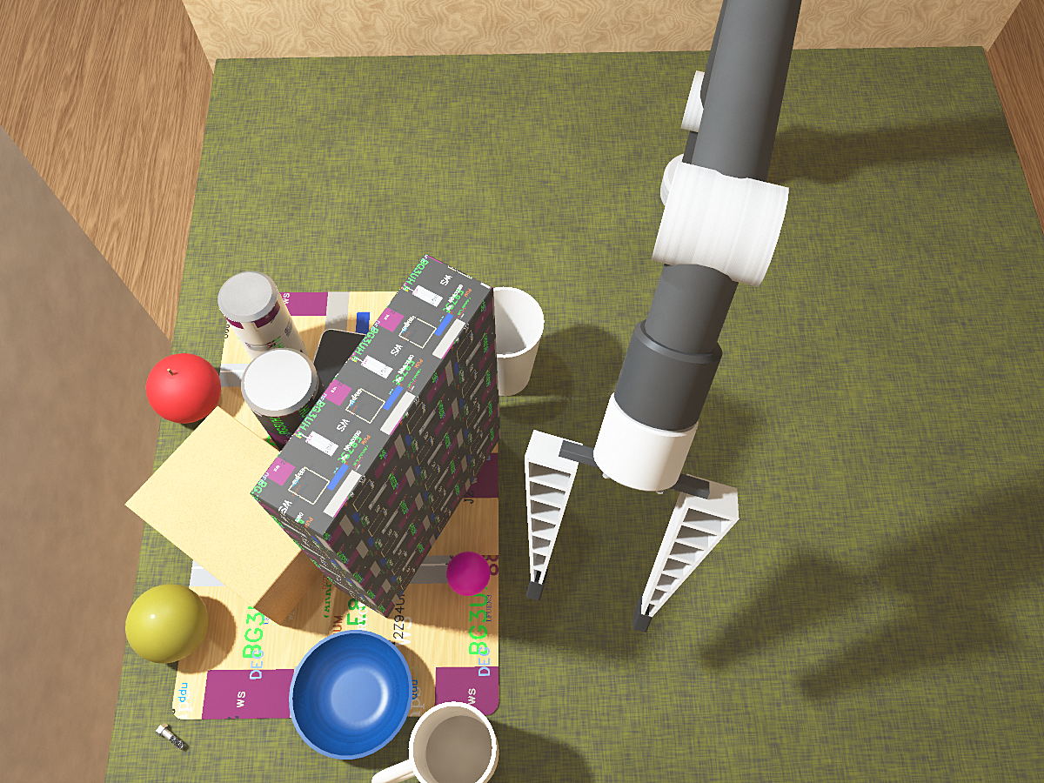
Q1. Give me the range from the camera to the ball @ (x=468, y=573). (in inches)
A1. 30.3

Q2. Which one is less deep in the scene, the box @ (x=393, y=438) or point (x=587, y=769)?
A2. box @ (x=393, y=438)

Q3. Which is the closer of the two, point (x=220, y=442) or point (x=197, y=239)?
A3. point (x=220, y=442)

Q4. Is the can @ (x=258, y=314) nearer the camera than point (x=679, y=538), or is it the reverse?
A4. point (x=679, y=538)

